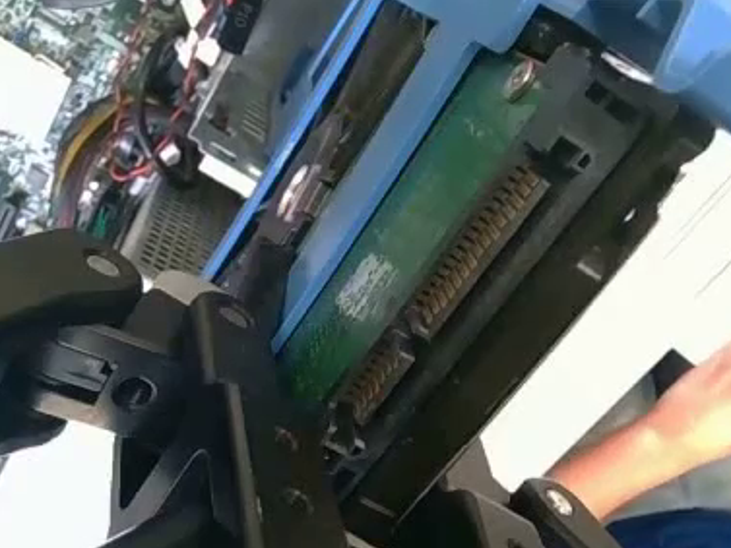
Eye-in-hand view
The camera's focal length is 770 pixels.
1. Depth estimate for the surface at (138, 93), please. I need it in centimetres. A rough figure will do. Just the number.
37
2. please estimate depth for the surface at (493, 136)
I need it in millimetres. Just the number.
104
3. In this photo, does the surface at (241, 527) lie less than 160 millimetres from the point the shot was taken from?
Yes
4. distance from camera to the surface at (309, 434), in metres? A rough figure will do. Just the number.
0.09
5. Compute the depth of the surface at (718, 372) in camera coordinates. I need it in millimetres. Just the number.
668
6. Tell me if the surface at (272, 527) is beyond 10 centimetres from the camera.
No
